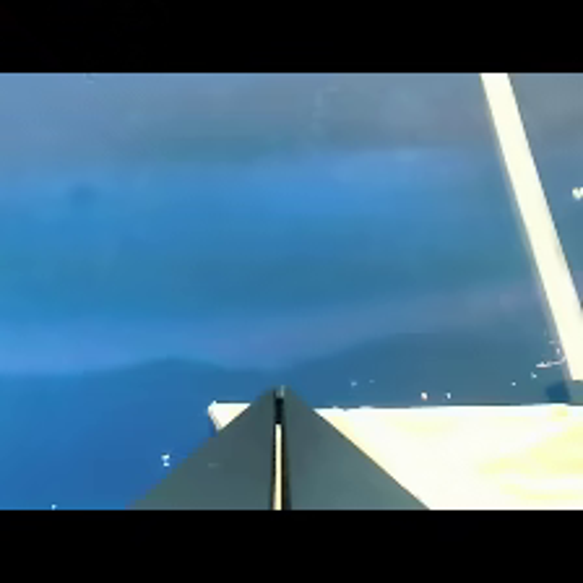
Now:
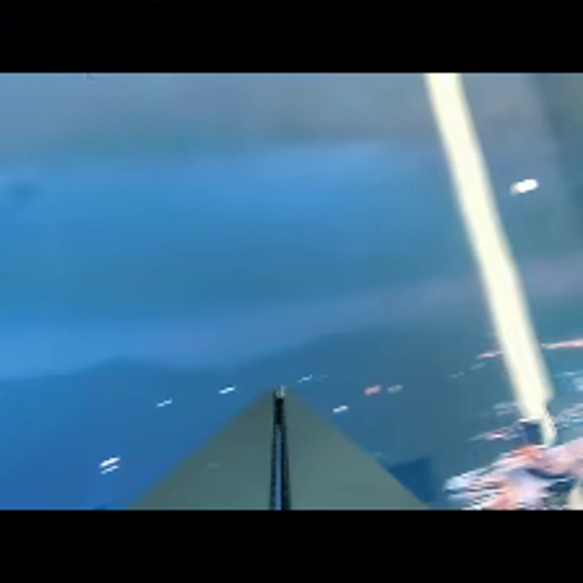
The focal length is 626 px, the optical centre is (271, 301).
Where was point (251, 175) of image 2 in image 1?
[320, 174]
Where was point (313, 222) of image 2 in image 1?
[382, 221]
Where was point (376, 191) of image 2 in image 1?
[447, 190]
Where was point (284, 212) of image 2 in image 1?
[353, 211]
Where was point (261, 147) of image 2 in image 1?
[331, 145]
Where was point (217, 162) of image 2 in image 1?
[286, 161]
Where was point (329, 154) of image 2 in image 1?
[399, 153]
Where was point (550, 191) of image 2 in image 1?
out of view
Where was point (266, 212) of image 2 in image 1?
[335, 210]
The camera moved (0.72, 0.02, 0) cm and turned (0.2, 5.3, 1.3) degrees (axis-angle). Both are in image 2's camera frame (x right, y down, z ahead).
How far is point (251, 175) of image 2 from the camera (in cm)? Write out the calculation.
Same point in image 1: (320, 174)
Lens distortion: small
With the camera's turn undone = (320, 174) rotated by (-0.2, -5.3, -1.3) degrees = (259, 176)
Disparity in x = 259 - 251 = 8 px, too small to triangulate
Estimated depth ~ 54.2 cm
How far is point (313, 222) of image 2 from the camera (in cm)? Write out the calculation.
Same point in image 1: (382, 221)
Lens distortion: small
With the camera's turn undone = (382, 221) rotated by (-0.2, -5.3, -1.3) degrees = (321, 222)
Disparity in x = 321 - 313 = 8 px, too small to triangulate
Estimated depth ~ 54.5 cm
